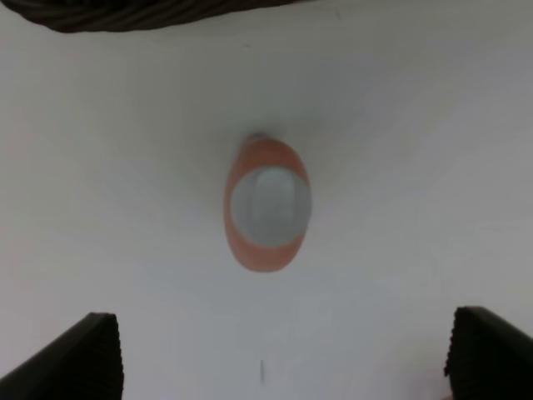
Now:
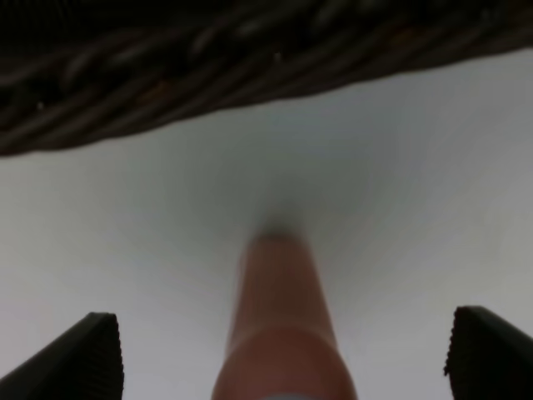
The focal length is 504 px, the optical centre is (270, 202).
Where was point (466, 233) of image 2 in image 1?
[391, 144]
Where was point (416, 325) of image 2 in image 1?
[358, 207]
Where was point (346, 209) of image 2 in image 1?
[312, 126]
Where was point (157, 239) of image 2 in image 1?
[182, 144]
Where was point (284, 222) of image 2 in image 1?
[269, 134]
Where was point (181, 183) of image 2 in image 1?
[199, 105]
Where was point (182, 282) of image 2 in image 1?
[199, 175]
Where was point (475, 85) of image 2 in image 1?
[396, 44]
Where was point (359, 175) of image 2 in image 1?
[320, 102]
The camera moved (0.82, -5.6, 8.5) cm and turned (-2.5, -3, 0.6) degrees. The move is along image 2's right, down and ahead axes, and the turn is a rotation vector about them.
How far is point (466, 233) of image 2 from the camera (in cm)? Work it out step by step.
Match in image 1: (391, 144)
Lens distortion: small
With the camera's turn undone = (391, 144) rotated by (2.5, 3, -0.6) degrees = (419, 119)
Disparity in y = 119 - 233 = -114 px
Pixels from centre = 119 - 202 = -83 px
Depth = (focal length × move down - pixels from centre × move ahead) / disparity = (504 × (-5.6) - (-83) × 8.5) / (-114) = (-2822.4 - (-705.5)) / (-114) = -2116.9 / (-114) = 18.6 cm
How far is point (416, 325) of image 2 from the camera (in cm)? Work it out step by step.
Match in image 1: (358, 207)
Lens distortion: small
With the camera's turn undone = (358, 207) rotated by (2.5, 3, -0.6) degrees = (385, 184)
Disparity in y = 184 - 325 = -141 px
Pixels from centre = 184 - 202 = -18 px
Depth = (focal length × move down - pixels from centre × move ahead) / disparity = (504 × (-5.6) - (-18) × 8.5) / (-141) = (-2822.4 - (-153)) / (-141) = -2669.4 / (-141) = 18.9 cm
